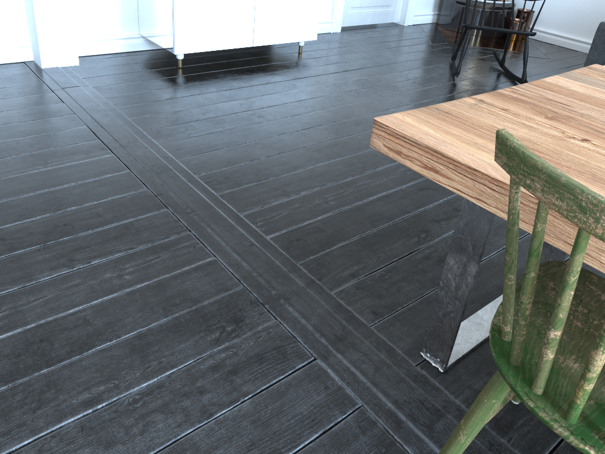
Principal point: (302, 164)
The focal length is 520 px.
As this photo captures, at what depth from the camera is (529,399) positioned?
0.80 meters

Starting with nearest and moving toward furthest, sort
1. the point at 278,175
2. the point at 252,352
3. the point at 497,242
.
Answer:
the point at 252,352 < the point at 497,242 < the point at 278,175

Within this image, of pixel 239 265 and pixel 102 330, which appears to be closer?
pixel 102 330

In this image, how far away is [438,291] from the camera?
1.34 m

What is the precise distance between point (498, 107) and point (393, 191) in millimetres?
1108

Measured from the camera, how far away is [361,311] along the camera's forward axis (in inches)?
62.0

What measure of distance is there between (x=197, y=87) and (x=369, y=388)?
229 centimetres

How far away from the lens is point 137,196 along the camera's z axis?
202cm

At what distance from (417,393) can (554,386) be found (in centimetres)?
55

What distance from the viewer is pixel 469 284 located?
4.13 feet

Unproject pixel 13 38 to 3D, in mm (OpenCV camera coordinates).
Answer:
(-1782, -783, 3212)

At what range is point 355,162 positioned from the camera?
8.12 ft

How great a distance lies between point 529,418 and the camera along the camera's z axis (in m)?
1.29

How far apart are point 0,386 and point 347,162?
1.63 metres

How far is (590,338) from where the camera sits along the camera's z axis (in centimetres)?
93

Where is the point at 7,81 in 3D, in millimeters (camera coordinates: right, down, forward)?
(-1683, -477, 2968)

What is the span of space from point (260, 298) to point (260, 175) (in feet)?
2.56

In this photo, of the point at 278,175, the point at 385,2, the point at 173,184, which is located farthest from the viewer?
the point at 385,2

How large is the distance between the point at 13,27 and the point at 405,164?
10.1 feet

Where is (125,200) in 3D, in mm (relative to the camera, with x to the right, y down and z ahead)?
(-676, 137, 1988)

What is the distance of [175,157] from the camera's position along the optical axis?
2.34m

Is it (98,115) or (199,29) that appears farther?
(199,29)

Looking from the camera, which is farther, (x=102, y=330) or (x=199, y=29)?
(x=199, y=29)
